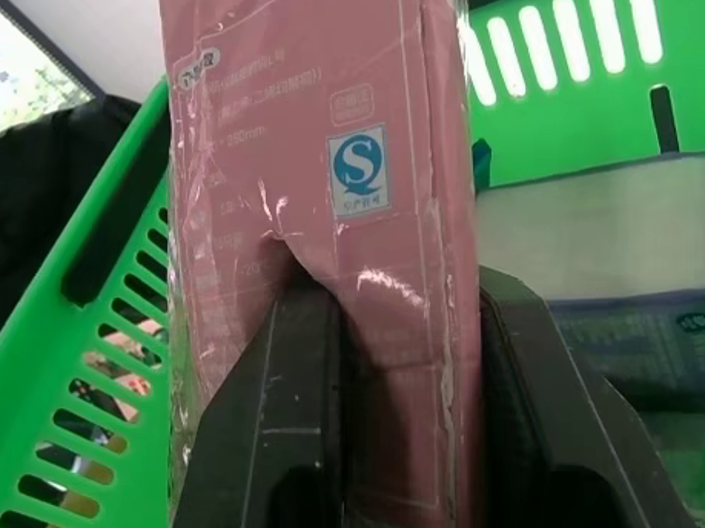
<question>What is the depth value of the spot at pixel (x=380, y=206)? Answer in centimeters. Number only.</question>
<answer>7.4</answer>
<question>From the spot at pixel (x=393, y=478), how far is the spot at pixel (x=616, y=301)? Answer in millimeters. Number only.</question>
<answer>144</answer>
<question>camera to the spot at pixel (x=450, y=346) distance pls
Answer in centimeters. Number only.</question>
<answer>6.7</answer>
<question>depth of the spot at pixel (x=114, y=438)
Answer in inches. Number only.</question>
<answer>10.4</answer>
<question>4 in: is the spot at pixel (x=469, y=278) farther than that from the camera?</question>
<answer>nope</answer>
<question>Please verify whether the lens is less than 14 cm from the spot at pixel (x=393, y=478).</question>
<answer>yep</answer>
